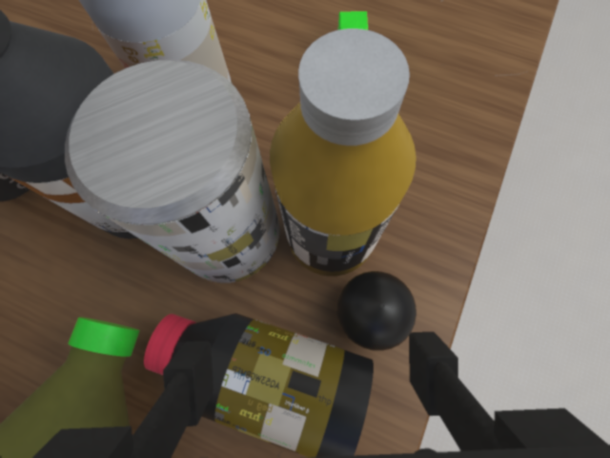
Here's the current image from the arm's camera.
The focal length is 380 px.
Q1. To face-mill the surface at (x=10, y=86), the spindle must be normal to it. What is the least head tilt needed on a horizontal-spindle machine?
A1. 35 degrees

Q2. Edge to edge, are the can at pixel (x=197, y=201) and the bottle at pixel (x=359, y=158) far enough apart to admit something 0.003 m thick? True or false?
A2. True

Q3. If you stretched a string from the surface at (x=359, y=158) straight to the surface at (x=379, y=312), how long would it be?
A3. 0.096 m

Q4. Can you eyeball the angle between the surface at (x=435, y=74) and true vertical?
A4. 90 degrees

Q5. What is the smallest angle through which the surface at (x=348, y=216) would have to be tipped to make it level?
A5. 63 degrees

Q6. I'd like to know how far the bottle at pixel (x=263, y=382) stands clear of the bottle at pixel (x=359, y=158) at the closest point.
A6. 0.039 m

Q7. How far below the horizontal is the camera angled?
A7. 72 degrees

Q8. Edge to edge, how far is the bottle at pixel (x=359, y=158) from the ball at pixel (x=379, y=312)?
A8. 0.006 m

